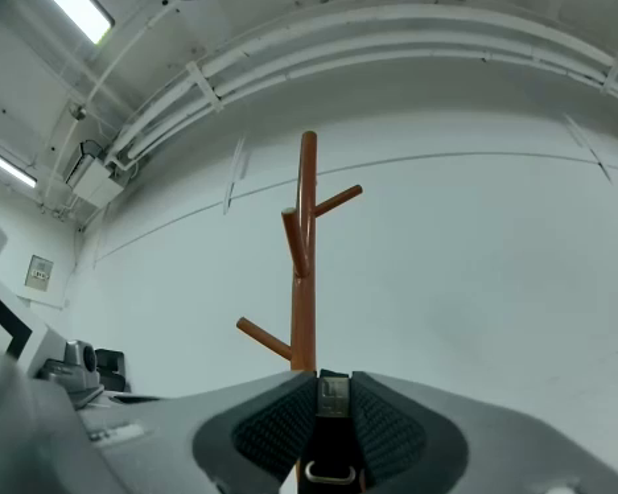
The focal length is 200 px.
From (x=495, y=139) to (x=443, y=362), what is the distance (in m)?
1.152

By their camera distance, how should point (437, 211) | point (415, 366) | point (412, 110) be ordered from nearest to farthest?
1. point (415, 366)
2. point (437, 211)
3. point (412, 110)

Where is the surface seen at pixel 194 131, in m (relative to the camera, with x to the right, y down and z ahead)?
(-1.274, -1.286, 1.975)

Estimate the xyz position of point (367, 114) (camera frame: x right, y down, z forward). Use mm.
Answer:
(342, -839, 1113)

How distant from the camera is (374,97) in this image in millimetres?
1193

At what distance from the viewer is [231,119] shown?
1.730m

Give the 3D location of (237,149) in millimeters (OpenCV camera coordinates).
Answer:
(-509, -681, 1337)

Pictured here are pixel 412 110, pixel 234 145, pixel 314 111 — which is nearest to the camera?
pixel 412 110

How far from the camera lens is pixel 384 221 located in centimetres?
75.6

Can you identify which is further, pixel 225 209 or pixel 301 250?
pixel 225 209

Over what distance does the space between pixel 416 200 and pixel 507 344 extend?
25.14 inches

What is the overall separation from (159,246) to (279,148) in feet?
3.432

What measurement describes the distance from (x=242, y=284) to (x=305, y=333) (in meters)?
0.701

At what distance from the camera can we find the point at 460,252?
0.598 meters

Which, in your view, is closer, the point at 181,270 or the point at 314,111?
the point at 181,270

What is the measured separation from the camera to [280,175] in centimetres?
108.3

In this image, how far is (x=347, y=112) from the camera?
46.34 inches

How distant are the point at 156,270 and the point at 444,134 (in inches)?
74.29

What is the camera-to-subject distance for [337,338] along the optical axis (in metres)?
0.629

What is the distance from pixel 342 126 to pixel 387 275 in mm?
959

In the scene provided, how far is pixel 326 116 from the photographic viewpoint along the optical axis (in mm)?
1227

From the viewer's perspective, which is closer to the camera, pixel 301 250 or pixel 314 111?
pixel 301 250

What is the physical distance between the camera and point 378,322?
0.604 m
